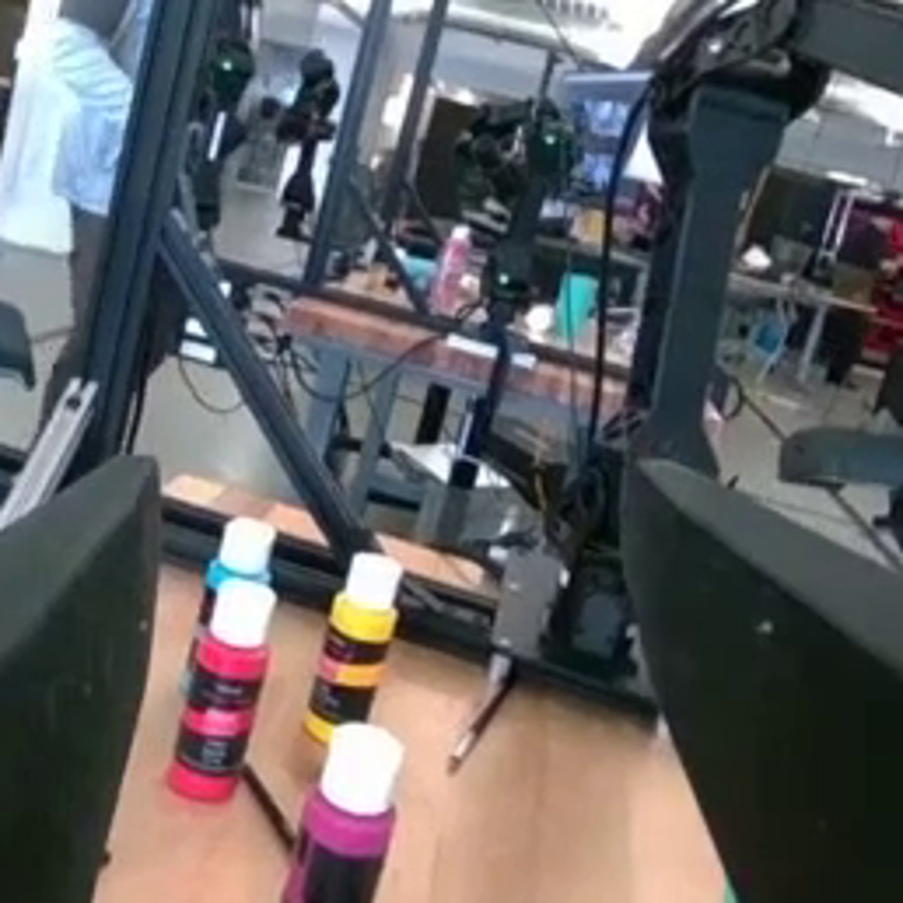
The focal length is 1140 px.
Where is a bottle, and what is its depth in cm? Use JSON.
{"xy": [348, 827], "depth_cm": 40.6}
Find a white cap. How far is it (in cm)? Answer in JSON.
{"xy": [362, 747], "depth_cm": 41.2}
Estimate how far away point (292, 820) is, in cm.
52.8
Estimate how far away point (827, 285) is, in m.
4.87
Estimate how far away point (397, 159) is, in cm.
278.4
